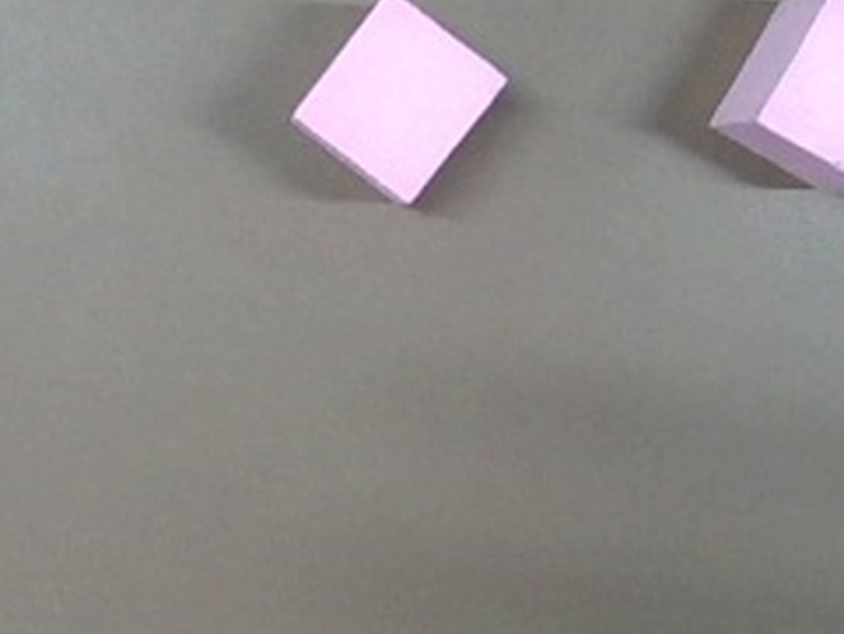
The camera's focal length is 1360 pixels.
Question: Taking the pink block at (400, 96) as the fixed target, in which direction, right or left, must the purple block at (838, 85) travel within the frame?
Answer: left

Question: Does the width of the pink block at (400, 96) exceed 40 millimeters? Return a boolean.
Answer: true

